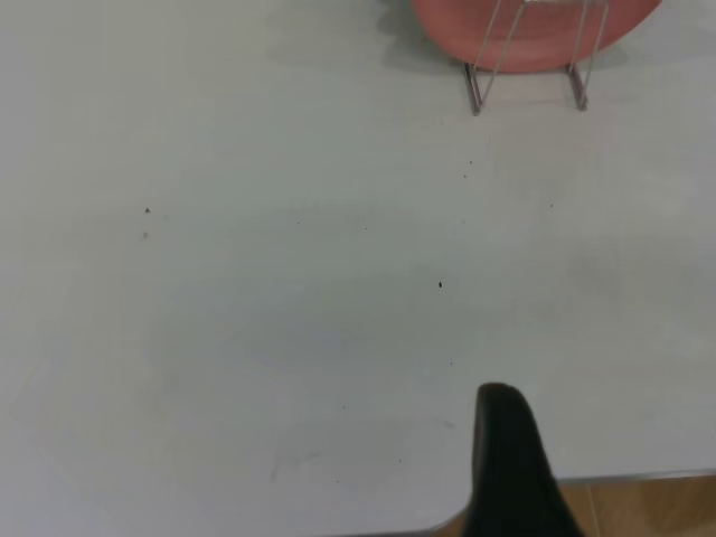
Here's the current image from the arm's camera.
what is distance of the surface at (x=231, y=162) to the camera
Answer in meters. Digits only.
0.51
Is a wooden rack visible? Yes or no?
No.
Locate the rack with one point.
(x=577, y=88)
